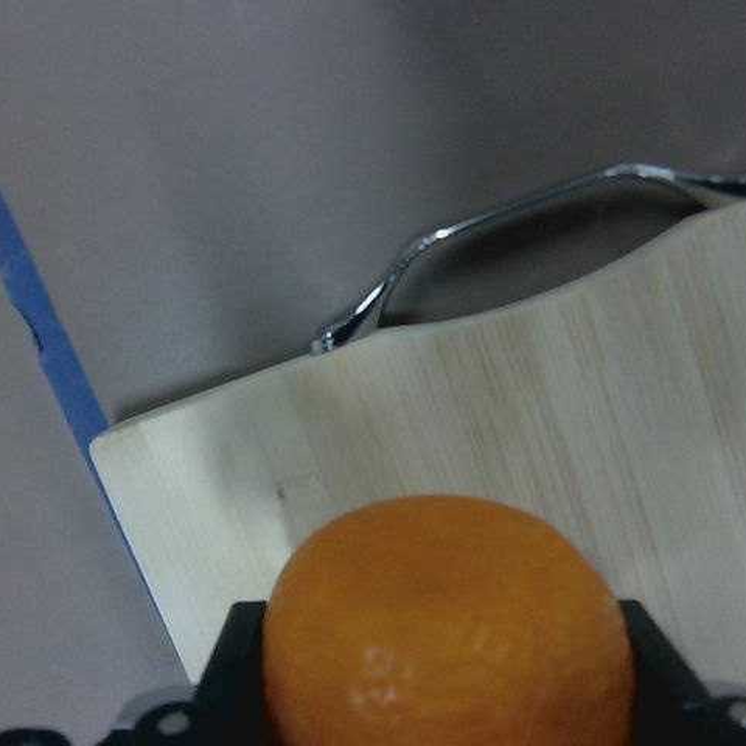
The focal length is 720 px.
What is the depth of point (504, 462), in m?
0.184
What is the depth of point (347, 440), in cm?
18.6
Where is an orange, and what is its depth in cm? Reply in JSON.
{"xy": [442, 620], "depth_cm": 11.8}
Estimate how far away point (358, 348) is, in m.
0.180
